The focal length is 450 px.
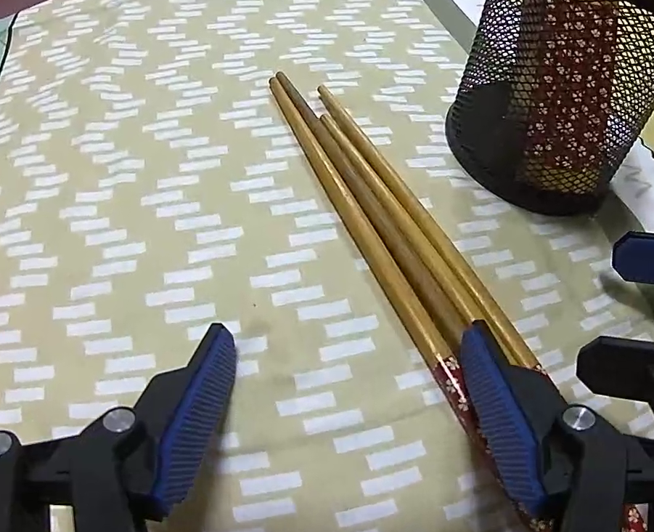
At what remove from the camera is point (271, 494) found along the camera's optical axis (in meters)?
0.11

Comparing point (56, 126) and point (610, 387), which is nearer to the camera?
point (610, 387)

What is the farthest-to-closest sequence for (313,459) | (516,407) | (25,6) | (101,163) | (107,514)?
1. (25,6)
2. (101,163)
3. (313,459)
4. (516,407)
5. (107,514)

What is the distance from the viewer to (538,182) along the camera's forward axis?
0.16 meters

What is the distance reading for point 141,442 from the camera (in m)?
0.08

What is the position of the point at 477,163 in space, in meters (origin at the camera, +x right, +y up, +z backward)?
(0.060, 0.040, -0.168)

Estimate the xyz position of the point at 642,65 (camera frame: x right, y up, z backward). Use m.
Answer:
(0.100, 0.061, -0.105)

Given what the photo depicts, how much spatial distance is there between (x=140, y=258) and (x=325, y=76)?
124 millimetres

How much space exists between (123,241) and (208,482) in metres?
0.09

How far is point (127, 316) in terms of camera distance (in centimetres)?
13.3

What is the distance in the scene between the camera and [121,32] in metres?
0.21

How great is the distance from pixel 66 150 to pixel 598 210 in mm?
234

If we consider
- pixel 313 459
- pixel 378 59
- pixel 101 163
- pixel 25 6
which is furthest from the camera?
pixel 25 6

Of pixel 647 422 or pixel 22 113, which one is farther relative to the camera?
pixel 22 113

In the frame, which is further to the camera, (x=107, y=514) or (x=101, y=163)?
(x=101, y=163)

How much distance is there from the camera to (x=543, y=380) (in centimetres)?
9.0

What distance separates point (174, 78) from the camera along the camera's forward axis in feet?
0.65

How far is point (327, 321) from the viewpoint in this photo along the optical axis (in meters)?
0.14

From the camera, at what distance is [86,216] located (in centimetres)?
15.2

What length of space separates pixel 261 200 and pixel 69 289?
7.7 cm

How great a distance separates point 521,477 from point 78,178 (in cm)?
18.0

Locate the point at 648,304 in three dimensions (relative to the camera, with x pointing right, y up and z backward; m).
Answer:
(0.125, -0.019, -0.142)

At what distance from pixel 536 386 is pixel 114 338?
119mm
